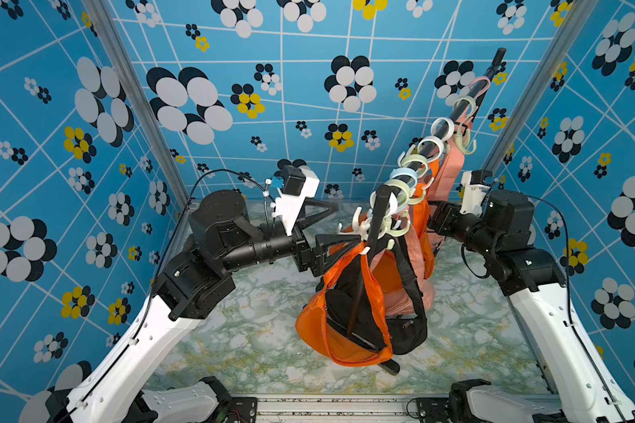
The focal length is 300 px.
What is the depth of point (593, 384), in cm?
38.6
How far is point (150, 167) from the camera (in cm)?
102.4
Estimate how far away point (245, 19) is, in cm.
78.2
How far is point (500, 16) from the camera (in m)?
0.77
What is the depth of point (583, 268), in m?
0.76
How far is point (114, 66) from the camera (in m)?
0.82
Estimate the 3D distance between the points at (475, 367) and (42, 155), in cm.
116.3
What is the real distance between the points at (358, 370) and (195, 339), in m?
0.48
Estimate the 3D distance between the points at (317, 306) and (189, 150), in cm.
76.7
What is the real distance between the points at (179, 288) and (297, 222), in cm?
18.4
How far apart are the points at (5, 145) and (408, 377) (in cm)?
102.8
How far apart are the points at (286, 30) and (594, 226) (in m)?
0.93
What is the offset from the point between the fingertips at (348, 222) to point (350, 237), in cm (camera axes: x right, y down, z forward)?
-0.3, 2.3, -4.9
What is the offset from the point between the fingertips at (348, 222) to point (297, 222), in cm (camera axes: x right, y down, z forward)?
-8.0, 0.0, -3.6
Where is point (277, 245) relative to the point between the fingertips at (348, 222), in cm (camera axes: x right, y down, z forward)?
-10.8, 3.5, -4.9
